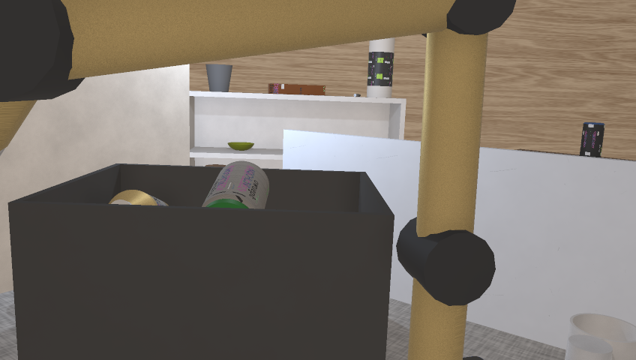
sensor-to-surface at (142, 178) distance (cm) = 82
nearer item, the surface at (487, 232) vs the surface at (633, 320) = surface at (633, 320)
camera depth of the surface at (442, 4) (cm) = 41
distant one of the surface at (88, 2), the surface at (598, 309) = surface at (598, 309)
